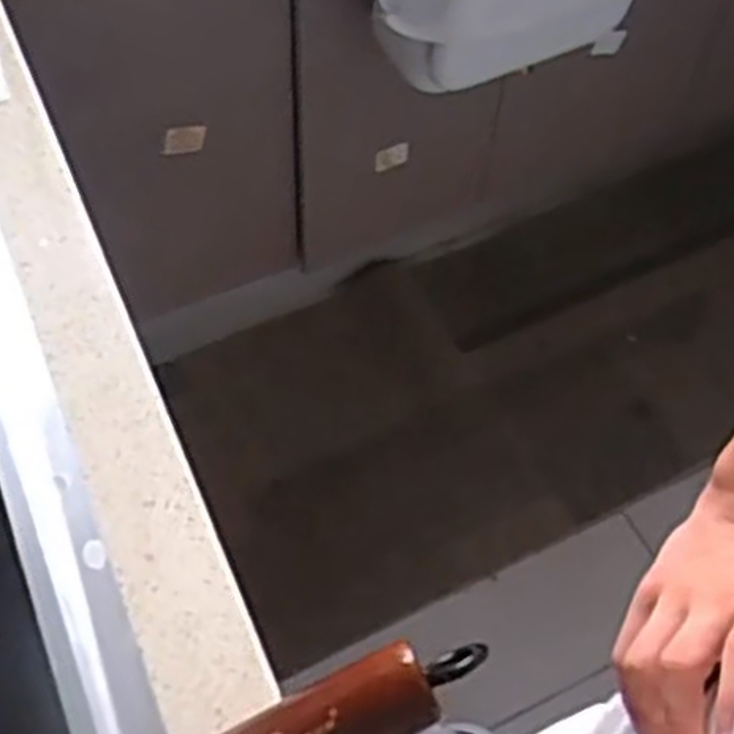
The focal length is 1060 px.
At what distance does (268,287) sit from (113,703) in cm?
105.0

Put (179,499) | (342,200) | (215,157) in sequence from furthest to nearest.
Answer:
(342,200) > (215,157) > (179,499)

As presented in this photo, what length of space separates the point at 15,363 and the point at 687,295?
49.51 inches

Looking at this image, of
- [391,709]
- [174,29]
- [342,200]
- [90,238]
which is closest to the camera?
[391,709]

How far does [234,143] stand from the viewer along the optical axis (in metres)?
1.380

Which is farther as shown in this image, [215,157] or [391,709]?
[215,157]

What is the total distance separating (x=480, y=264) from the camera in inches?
71.37

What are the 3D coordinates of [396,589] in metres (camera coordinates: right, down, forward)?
(0.040, 0.302, 1.524)

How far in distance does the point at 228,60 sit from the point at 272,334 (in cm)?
48.9

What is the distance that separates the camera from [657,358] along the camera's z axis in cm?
167.0

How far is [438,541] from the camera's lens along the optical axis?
155.7cm

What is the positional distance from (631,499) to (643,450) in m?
0.086

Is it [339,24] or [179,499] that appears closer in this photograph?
[179,499]

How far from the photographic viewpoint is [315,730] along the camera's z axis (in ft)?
1.256

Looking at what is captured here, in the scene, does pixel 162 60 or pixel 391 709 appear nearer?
pixel 391 709

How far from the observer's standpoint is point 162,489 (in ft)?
2.157

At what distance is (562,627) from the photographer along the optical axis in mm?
1429

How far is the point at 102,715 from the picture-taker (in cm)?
58.3

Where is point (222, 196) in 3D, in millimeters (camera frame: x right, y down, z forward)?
(-198, -234, 1436)

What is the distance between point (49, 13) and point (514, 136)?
0.796m

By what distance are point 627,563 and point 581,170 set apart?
708 mm

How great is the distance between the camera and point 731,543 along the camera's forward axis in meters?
0.522

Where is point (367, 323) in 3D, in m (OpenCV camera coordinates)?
(0.001, -0.071, 1.663)
